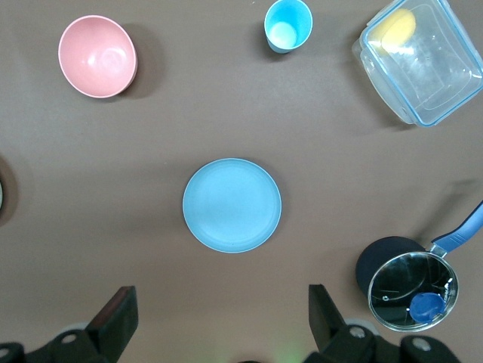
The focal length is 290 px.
range to the light blue plate at (232, 200) (centimetres)	60.7
